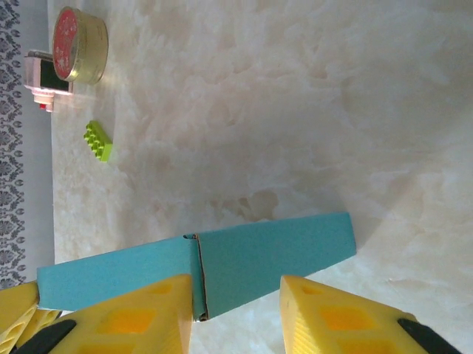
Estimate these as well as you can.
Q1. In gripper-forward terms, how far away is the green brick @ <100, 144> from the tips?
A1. Around 12.3 inches.

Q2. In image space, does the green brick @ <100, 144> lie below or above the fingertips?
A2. Above.

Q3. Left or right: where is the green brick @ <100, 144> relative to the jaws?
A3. Left.

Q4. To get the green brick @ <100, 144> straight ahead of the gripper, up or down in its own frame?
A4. Down.

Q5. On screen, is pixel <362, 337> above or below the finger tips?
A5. Below.

